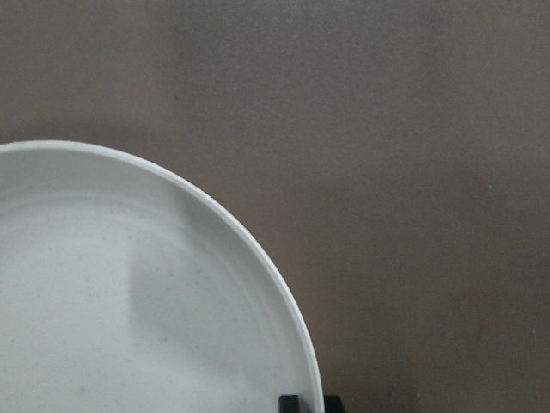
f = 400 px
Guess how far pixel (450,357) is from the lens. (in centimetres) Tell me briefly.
Estimated at 16.6 cm.

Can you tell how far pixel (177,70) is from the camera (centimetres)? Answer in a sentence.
That's 16.8 cm.

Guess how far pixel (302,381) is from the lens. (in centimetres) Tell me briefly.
About 15.4 cm from the camera.

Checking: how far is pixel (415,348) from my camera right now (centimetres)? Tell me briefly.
Roughly 16.6 cm.

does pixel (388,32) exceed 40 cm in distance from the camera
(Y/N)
N

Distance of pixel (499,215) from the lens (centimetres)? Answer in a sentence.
It's roughly 16.3 cm from the lens.

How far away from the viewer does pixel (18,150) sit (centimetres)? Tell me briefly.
Looks like 14.5 cm.

